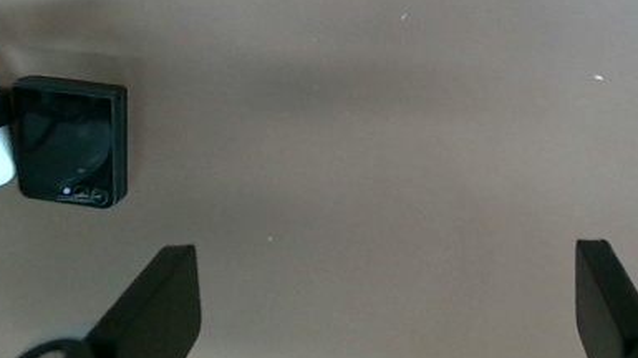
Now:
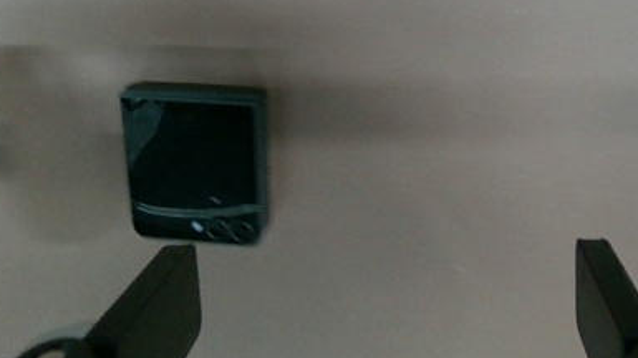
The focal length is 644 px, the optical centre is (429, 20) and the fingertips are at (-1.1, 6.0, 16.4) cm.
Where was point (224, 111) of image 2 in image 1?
[92, 103]
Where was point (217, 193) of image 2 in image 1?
[84, 166]
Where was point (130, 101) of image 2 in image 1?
[26, 90]
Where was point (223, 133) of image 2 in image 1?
[90, 120]
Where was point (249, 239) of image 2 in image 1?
[104, 203]
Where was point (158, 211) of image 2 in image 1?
[41, 178]
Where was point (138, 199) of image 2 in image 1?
[26, 168]
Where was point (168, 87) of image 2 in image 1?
[55, 81]
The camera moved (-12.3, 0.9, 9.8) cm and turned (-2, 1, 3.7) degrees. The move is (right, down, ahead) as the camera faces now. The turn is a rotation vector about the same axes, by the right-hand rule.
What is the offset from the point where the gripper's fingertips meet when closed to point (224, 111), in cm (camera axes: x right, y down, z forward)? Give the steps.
Same point in image 1: (92, 103)
Lens distortion: small
Without the rotation = (92, 103) rotated by (2, -1, -3.7) degrees = (84, 103)
Disparity in x = 84 - 224 = -140 px
Pixels from centre = 84 - 429 = -345 px
Depth = (focal length * move right - pixels from centre * move ahead) / disparity = (644 * (-12.3) - (-345) * 9.8) / (-140) = (-7921.2 - (-3381)) / (-140) = -4540.2 / (-140) = 32.4 cm
Right of the camera = (x - centre x) * depth / focal length = (224 - 429) * 32.4 / 644 = -10.3 cm
Down from the camera = (y - centre y) * depth / focal length = (111 - 20) * 32.4 / 644 = 4.6 cm
From the fingertips = (right, down, depth) - fingertips = (-10.3, 4.6, 32.4) - (-1.1, 6.0, 16.4) = (-9.2, -1.4, 16.0) cm
Between the fingers? no
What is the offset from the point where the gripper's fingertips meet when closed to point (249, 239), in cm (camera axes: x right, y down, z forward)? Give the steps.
Same point in image 1: (104, 203)
Lens distortion: small
Without the rotation = (104, 203) rotated by (2, -1, -3.7) degrees = (105, 201)
Disparity in x = 105 - 249 = -144 px
Pixels from centre = 105 - 429 = -324 px
Depth = (focal length * move right - pixels from centre * move ahead) / disparity = (644 * (-12.3) - (-324) * 9.8) / (-144) = (-7921.2 - (-3175.2)) / (-144) = -4746 / (-144) = 33.0 cm
Right of the camera: about -9.3 cm
Down from the camera: about 11.3 cm
From the fingertips = (right, down, depth) - fingertips = (-9.3, 11.3, 33.0) - (-1.1, 6.0, 16.4) = (-8.2, 5.3, 16.6) cm
Between the fingers? no
